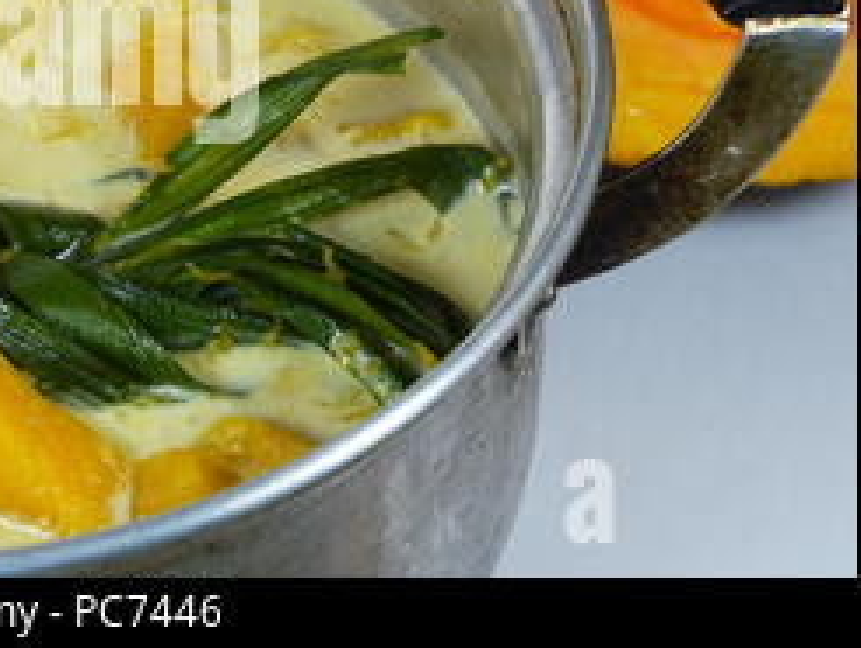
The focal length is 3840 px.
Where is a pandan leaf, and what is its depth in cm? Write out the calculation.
Position in the image: (271, 124)
Opposite edges: (96, 243), (435, 29)
Span in the image = √((435 - 96)² + (243 - 29)²) = 401 px
Actual span ≈ 7.1 cm
Depth = focal length · actual span / span in the image = 3840 · 7.1 / 401 = 68.0 cm
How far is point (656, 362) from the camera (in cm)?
80.0
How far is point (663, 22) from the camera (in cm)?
77.2
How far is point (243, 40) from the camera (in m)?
0.751
